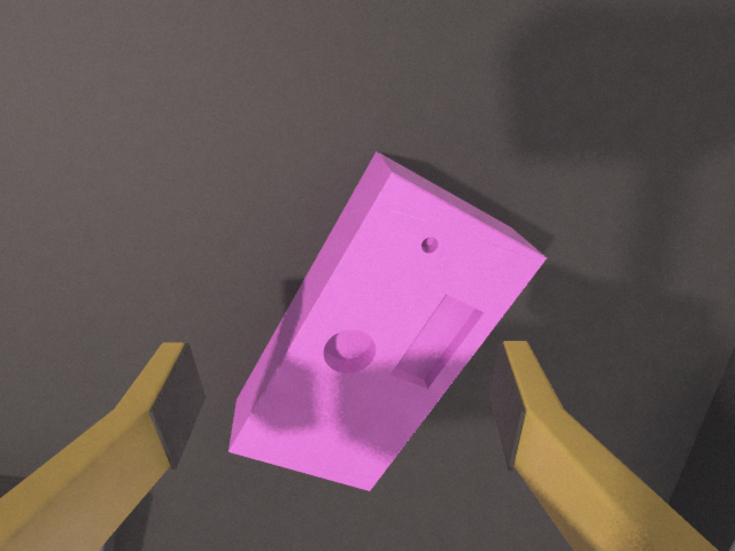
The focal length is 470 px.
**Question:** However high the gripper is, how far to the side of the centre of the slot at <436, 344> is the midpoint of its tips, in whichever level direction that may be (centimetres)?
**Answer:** 3.4

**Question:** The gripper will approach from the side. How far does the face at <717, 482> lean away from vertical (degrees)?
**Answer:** 0

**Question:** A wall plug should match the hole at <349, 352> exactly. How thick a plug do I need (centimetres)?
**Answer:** 1.6

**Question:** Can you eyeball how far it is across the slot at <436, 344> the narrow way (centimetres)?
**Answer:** 1.5

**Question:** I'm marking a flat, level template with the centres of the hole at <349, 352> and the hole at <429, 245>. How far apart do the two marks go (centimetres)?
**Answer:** 4.1

